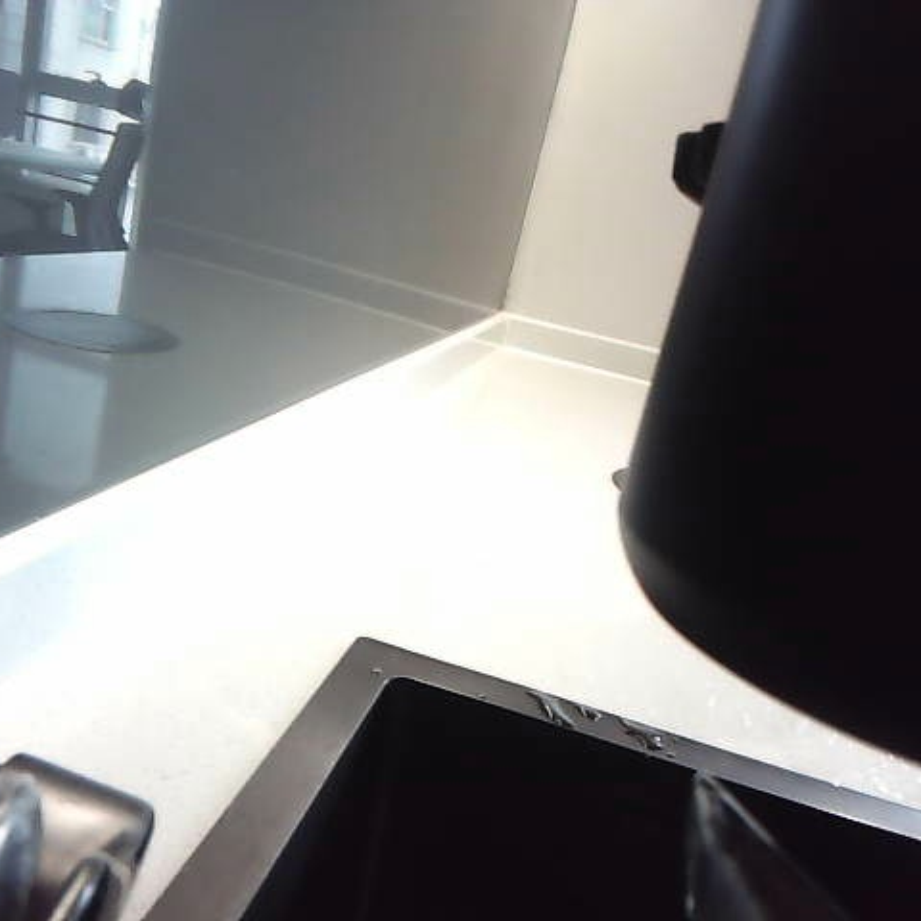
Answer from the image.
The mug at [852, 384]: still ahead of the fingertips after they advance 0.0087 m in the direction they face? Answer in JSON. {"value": true}
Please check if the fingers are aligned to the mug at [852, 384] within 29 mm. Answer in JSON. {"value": false}
